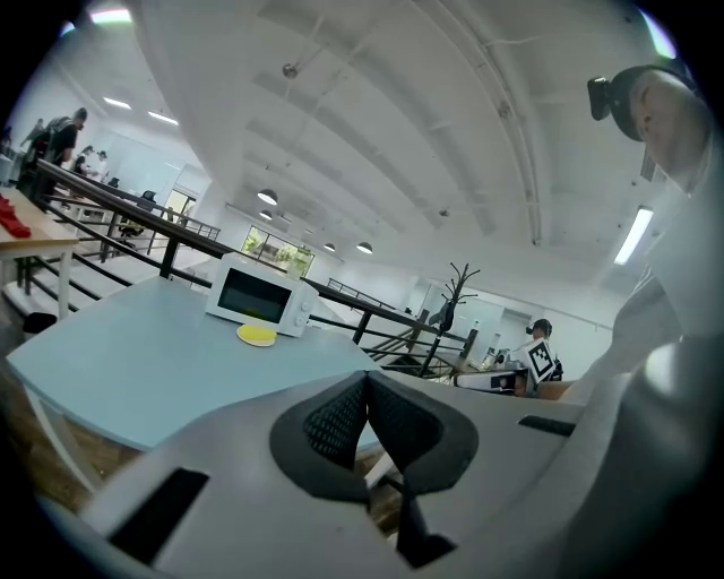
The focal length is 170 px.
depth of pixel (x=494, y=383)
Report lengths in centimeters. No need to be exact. Somewhere near 21cm.
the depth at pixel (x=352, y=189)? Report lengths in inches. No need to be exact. Depth: 164in.
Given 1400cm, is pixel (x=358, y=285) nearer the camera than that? yes
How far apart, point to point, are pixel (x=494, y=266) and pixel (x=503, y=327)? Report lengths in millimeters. Around 1989mm.
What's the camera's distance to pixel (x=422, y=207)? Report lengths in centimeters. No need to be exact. Somewhere near 389cm.
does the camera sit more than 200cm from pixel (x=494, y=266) yes
